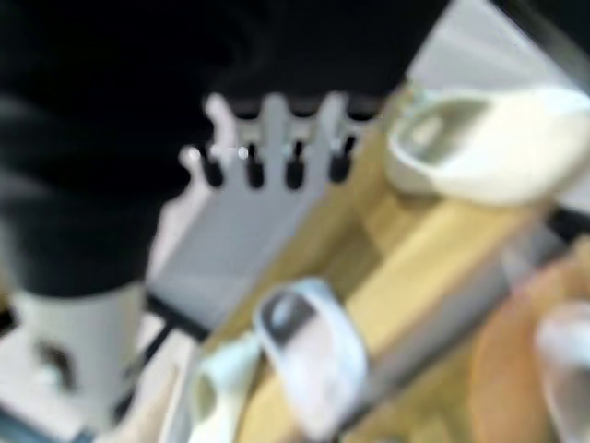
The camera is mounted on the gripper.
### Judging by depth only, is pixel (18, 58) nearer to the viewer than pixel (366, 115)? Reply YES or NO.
YES

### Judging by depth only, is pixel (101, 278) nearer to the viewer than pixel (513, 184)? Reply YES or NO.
YES

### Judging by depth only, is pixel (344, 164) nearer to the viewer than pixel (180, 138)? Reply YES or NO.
NO

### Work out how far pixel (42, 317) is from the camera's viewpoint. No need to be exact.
95 millimetres

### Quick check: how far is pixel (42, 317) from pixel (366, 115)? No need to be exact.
136 millimetres

